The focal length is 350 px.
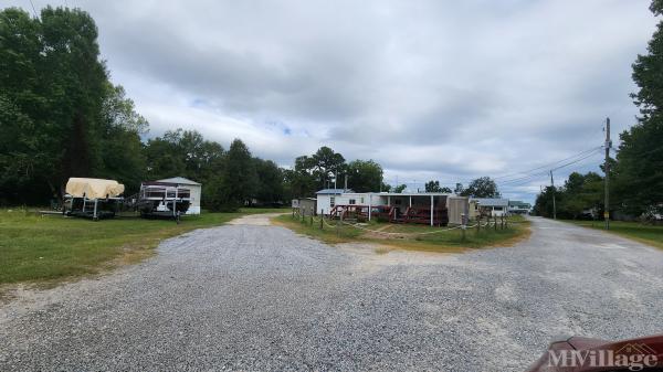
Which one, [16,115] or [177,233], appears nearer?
[177,233]

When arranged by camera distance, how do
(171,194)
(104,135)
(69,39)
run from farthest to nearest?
(104,135) → (69,39) → (171,194)

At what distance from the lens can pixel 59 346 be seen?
3400 millimetres

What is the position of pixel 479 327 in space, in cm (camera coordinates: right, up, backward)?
(178, -170, -421)

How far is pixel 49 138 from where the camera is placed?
2558 cm

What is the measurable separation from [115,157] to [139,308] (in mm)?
36452

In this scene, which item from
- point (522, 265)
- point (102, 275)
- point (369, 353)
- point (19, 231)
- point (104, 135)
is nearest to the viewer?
point (369, 353)

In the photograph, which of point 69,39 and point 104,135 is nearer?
point 69,39

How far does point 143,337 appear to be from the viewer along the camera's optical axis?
3645 millimetres

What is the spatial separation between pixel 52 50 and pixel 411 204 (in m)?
31.4

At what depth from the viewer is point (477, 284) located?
644cm

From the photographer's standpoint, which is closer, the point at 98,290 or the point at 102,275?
the point at 98,290

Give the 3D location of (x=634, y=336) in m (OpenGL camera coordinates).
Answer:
(3.55, -1.76, -4.09)

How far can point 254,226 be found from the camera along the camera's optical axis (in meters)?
19.7

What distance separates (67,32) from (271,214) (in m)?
23.2

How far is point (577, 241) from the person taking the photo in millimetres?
16312

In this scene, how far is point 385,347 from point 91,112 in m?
33.8

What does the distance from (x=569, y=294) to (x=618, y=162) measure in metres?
38.0

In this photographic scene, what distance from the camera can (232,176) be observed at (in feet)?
147

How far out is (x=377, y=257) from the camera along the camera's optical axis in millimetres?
9586

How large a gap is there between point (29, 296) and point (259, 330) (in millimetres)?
3725

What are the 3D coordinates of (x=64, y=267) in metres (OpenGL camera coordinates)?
(-5.19, -1.59, -6.80)

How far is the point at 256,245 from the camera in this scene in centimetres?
1139
